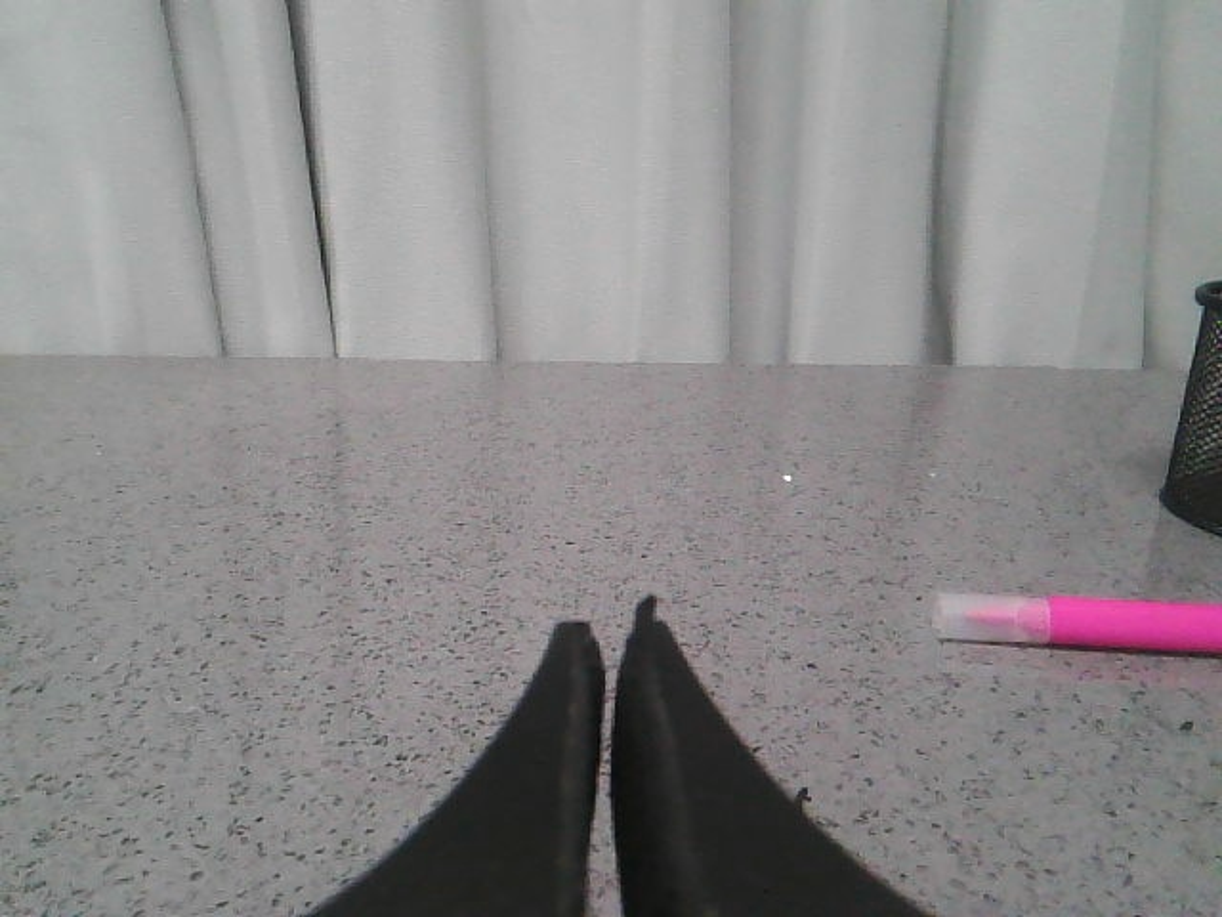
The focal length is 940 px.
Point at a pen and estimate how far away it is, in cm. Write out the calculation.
Pixel: (1081, 619)
Edges: (1076, 647), (1078, 596)
Size in pixels = sqrt((1078 - 1076)^2 + (647 - 596)^2) = 51 px
Actual size: about 1.7 cm
Distance = focal length * actual size / size in pixels = 940 * 1.7 / 51 = 31.3 cm
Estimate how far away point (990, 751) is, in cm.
26.8
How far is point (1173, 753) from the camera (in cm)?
26.8
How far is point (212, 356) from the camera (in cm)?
63.5
